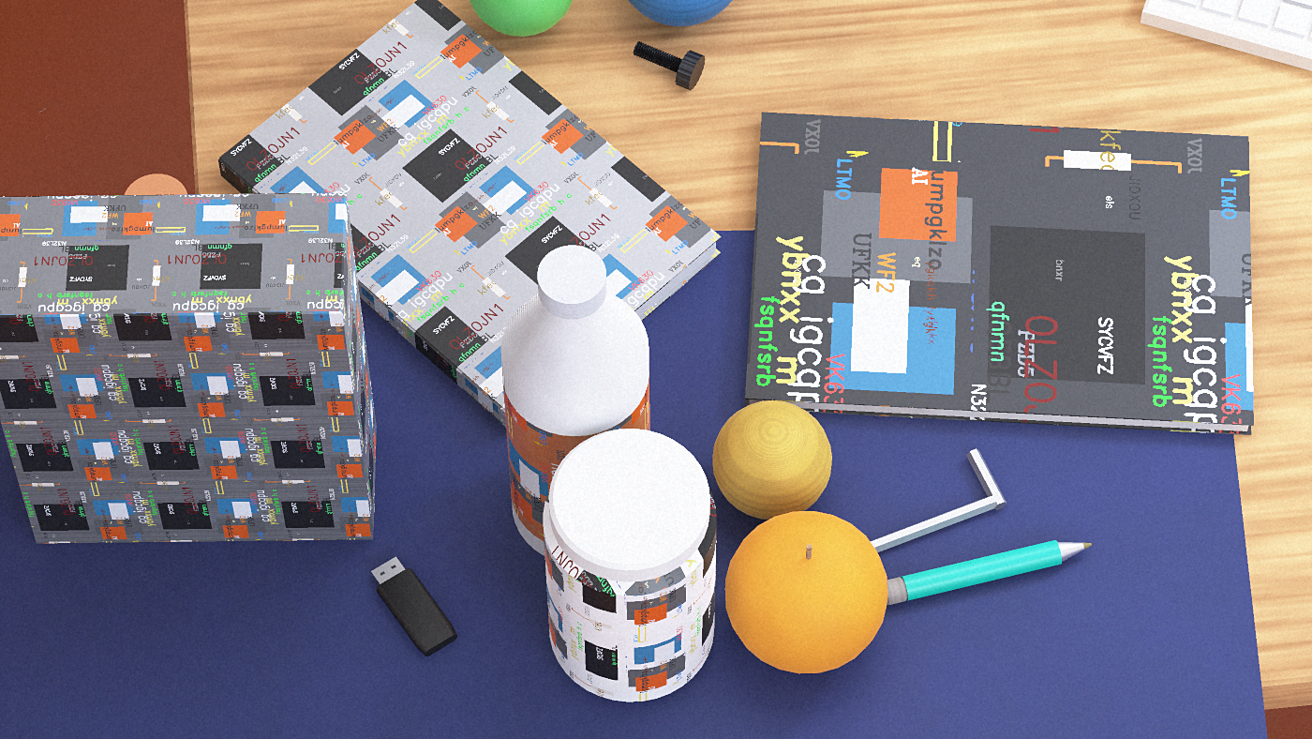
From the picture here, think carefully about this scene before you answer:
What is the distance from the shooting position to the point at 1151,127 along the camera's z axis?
2.00 meters

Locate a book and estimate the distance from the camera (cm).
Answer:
(1003,274), 194.1 cm

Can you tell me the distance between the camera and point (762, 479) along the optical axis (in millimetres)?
1841

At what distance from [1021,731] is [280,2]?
553 mm

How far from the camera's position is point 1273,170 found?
1.98 meters

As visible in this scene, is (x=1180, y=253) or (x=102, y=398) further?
(x=1180, y=253)

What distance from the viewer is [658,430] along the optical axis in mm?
1908

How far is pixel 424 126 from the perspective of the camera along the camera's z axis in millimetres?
1980

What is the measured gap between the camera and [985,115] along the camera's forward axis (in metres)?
2.00

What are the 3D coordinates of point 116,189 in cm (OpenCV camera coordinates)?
(-39.0, -13.0, 284.4)

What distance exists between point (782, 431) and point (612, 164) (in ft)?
0.65

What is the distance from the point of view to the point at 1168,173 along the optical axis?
6.464 ft

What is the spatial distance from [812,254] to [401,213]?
0.20m

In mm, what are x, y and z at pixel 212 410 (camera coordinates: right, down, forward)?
(-199, 18, 1769)

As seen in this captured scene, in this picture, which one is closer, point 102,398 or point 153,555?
point 102,398

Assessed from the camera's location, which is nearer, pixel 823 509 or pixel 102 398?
pixel 102 398

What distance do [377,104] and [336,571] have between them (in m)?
0.26

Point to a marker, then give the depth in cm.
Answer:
(981,570), 185.7 cm

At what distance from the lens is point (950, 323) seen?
6.321 ft
